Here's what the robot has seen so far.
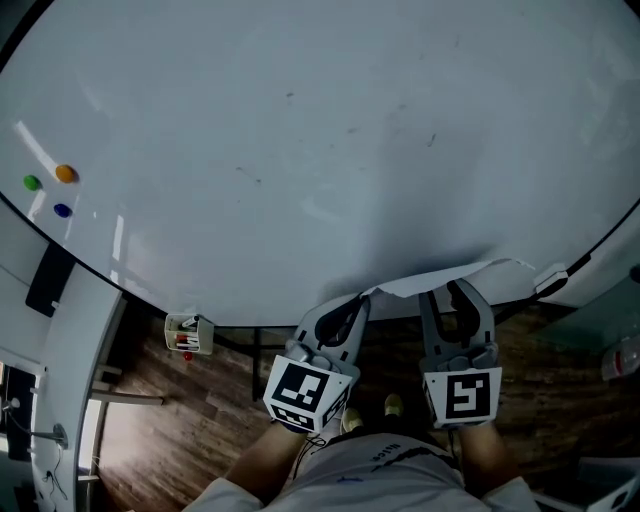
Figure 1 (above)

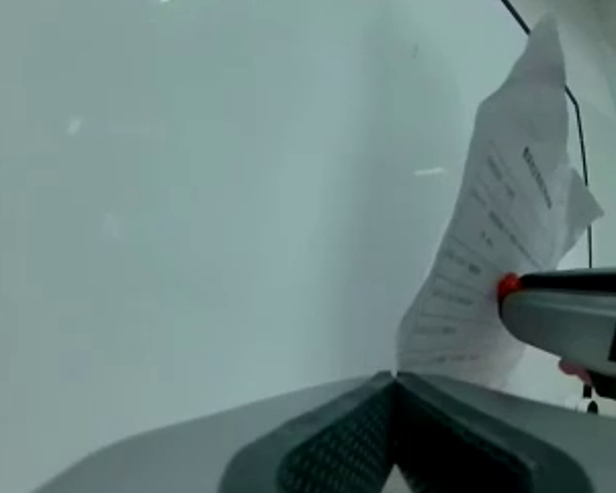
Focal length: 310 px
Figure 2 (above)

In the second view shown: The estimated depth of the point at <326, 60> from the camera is 16 cm.
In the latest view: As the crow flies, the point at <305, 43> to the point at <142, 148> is 10 cm.
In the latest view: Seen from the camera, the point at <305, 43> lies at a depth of 15 cm.
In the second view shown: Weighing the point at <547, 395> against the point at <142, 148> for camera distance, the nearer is the point at <142, 148>.
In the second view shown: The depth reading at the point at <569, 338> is 10 cm.
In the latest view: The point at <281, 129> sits 15 cm from the camera.
